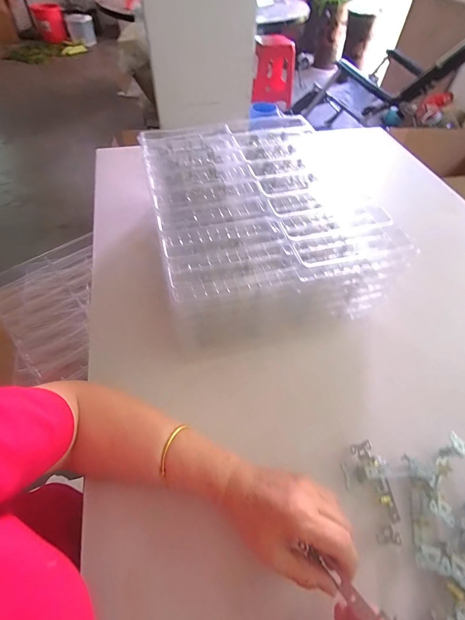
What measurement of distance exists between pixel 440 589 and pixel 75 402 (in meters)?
0.446

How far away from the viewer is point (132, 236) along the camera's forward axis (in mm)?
627

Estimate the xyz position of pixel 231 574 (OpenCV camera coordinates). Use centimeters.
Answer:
(-0.1, 28.7, 32.5)

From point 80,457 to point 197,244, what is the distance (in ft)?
1.003

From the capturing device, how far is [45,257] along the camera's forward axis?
0.888 meters

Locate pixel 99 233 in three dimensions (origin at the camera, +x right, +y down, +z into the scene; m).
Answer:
(-0.286, -0.165, 0.640)

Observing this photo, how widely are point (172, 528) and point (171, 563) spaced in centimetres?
3.1

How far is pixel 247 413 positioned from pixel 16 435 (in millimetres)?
285

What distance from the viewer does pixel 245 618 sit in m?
0.303

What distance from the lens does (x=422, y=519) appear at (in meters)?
0.347

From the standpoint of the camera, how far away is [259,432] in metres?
0.431

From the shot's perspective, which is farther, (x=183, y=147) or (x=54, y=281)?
(x=54, y=281)

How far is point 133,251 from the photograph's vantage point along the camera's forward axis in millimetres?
615

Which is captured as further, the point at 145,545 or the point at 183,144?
the point at 183,144

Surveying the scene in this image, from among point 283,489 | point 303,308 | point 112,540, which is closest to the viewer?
point 283,489

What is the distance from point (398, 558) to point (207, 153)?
661 mm

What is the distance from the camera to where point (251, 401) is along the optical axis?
1.484ft

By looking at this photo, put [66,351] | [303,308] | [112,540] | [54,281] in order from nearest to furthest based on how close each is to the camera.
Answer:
1. [112,540]
2. [303,308]
3. [66,351]
4. [54,281]

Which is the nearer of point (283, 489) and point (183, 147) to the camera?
point (283, 489)

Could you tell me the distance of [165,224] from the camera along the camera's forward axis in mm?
455

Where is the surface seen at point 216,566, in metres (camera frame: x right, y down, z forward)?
(-0.018, 0.283, 0.328)

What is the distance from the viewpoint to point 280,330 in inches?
18.46

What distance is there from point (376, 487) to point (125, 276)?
1.732 feet
